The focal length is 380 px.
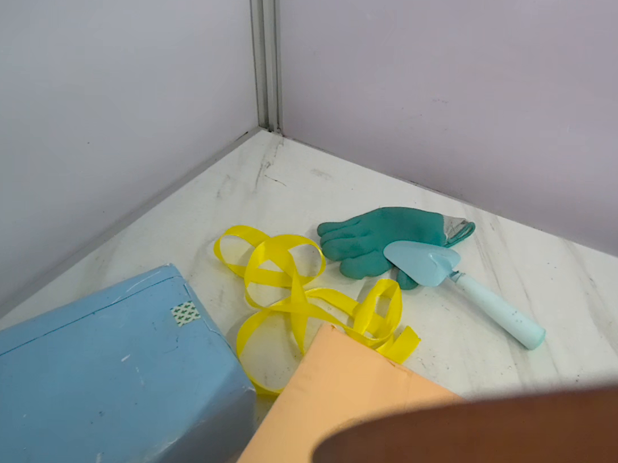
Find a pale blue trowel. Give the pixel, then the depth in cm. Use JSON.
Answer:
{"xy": [462, 285], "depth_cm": 39.8}

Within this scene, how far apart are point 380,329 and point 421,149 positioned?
34.4cm

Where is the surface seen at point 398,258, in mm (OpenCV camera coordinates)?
(107, 30, 441)

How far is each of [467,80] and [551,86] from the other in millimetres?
114

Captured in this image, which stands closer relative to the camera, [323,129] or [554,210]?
[554,210]

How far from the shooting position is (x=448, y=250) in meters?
0.43

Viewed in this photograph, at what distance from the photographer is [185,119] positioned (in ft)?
1.84

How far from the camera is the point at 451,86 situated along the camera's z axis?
53.2 centimetres

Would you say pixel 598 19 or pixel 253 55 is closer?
pixel 598 19

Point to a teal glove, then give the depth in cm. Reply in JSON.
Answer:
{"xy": [378, 240], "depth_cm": 46.9}

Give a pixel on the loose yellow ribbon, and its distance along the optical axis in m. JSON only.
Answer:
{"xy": [298, 301], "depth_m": 0.390}

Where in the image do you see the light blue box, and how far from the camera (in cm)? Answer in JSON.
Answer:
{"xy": [96, 409], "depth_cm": 25.5}

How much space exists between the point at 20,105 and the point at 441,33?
46.5 cm

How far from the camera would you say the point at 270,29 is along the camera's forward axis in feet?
2.01

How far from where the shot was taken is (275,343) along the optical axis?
37.7cm

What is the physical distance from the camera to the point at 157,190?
0.56m

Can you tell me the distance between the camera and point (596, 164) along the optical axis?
1.576 ft

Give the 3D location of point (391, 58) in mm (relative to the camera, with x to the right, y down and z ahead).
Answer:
(125, -239, 556)

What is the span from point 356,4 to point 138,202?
0.39 meters

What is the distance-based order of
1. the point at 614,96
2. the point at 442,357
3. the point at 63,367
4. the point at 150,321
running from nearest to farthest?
the point at 63,367
the point at 150,321
the point at 442,357
the point at 614,96

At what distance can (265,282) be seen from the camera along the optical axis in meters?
0.43
